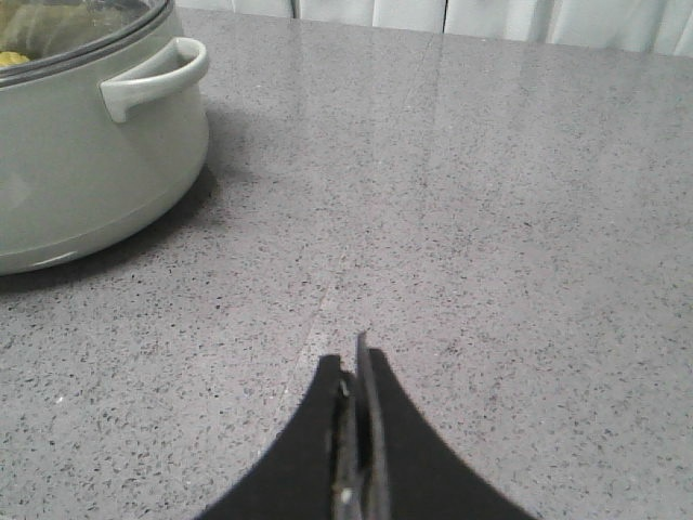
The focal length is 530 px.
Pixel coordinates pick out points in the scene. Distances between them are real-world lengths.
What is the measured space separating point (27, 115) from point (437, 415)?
26.2 centimetres

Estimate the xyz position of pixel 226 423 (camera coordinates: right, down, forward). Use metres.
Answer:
(-0.059, 0.089, 0.273)

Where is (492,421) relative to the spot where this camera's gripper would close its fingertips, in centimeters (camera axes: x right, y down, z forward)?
(7.3, 5.7, 15.8)

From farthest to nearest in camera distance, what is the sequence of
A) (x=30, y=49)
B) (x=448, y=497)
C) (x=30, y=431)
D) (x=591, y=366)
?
1. (x=30, y=49)
2. (x=591, y=366)
3. (x=30, y=431)
4. (x=448, y=497)

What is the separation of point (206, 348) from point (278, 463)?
0.246m

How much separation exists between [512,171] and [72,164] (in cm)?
32.6

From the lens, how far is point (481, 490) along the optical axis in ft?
0.219

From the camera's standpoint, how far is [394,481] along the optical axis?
6.9 cm

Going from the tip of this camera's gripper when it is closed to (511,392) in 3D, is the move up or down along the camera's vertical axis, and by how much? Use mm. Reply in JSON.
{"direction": "down", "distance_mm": 46}

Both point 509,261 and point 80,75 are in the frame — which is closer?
point 80,75

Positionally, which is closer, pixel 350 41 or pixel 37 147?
pixel 37 147

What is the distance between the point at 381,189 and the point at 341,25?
363 mm

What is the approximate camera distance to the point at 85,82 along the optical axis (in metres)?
0.289

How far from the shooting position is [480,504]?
63 millimetres

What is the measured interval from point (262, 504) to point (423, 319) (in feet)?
0.877

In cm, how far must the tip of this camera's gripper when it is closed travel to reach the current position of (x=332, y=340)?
19.7

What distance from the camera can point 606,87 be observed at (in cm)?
56.1

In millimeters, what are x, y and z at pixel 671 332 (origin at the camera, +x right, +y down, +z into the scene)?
(194, 50, 318)

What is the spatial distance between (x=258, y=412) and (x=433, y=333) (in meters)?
0.111

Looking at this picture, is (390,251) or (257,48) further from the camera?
(257,48)

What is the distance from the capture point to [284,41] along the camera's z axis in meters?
0.654

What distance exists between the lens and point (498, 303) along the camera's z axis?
0.334m

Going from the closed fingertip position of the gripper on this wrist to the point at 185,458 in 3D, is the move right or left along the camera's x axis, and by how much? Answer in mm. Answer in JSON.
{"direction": "left", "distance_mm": 79}

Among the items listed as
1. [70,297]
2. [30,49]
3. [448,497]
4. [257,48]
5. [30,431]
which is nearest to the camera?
[448,497]

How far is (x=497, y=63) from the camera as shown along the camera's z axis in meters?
0.605

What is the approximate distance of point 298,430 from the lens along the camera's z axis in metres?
0.083

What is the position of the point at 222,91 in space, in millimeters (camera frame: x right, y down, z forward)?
(-125, -161, 554)
